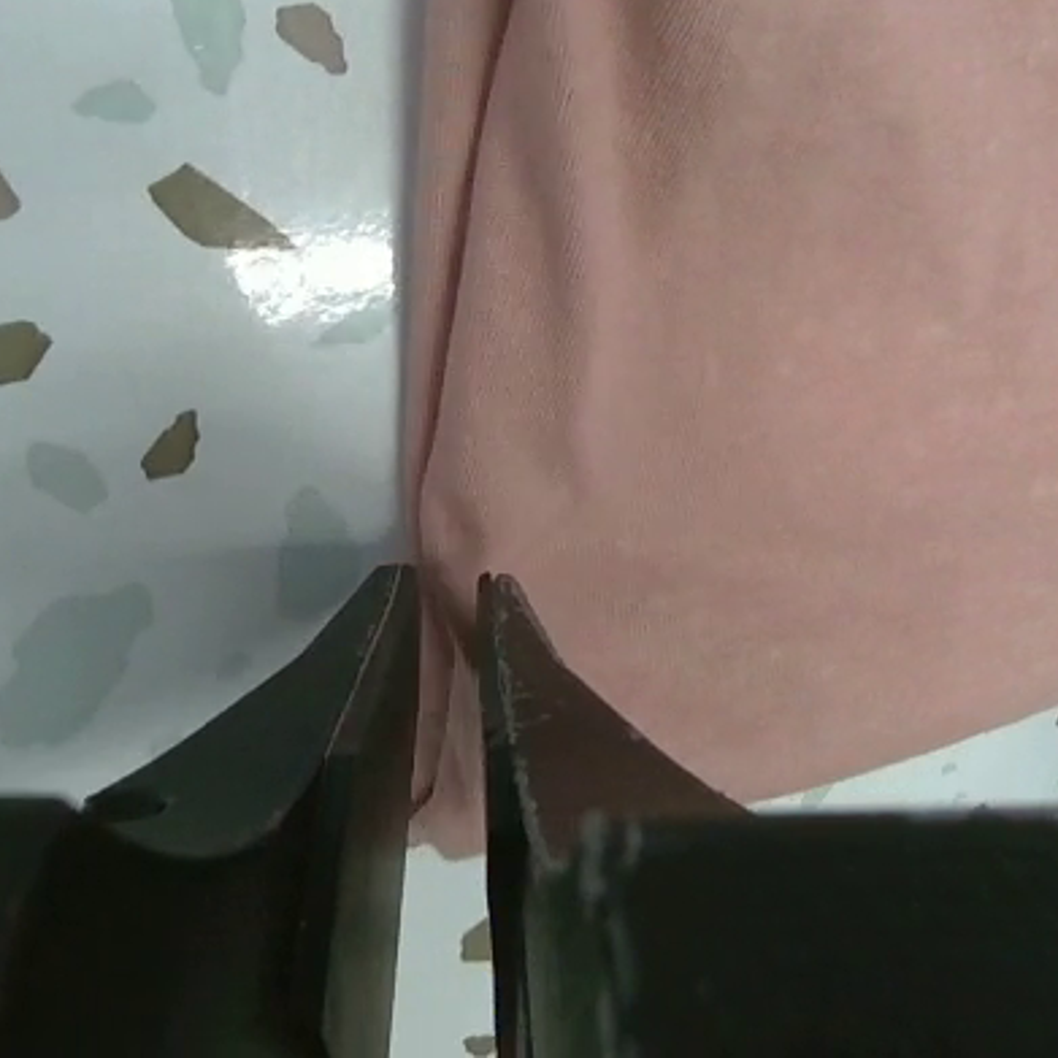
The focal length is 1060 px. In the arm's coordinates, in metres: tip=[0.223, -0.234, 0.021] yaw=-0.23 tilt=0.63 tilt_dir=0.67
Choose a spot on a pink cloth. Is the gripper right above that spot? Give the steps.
Pink cloth: pixel (880, 361)
Spot straight below the gripper: (428, 569)
Gap right in the image ≈ 0.080 m
Gap up in the image ≈ 0.023 m
Image right, in the arm's axes = (cos(yaw), sin(yaw)) = (cos(-0.23), sin(-0.23)) = (0.974, -0.228)
Image up, in the arm's axes = (-sin(yaw), cos(yaw)) = (0.228, 0.974)
Move = gap right × image right + gap up × image up = 0.080 × (0.974, -0.228) + 0.023 × (0.228, 0.974) = (0.083, 0.004) m
Goal = tip + move = (0.223, -0.234) + (0.083, 0.004) = (0.306, -0.230) m
Distance to move = √(0.083² + 0.004²) = 0.083 m
Lined up (within 0.02 m)? 0.083 ≥ 0.02, so no
